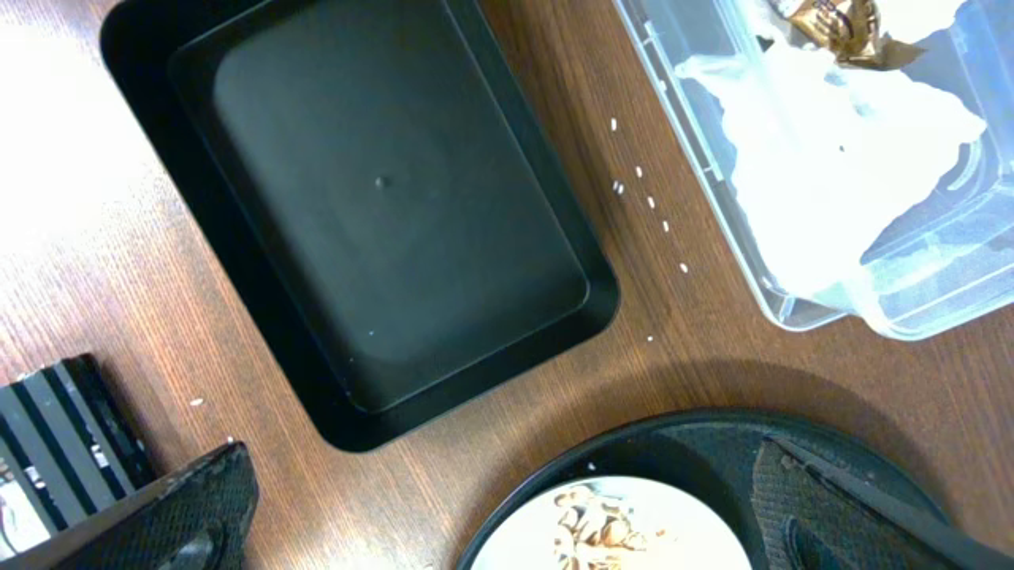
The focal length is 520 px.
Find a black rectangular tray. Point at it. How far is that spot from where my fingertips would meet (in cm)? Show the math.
Where the fingertips would meet: at (503, 469), depth: about 9.5 cm
Black rectangular tray: at (333, 111), depth: about 30.8 cm
Ahead = object depth - fingertip depth = 30.8 - 9.5 = 21.3 cm
Right of the fingertips: about -10.4 cm
Down from the fingertips: about -13.9 cm
Distance = sqrt(ahead^2 + right^2 + down^2) = sqrt(21.3^2 + (-10.4)^2 + (-13.9)^2) = 27.5 cm
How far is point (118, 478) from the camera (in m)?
0.308
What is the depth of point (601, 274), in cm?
31.1
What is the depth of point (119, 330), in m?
0.317
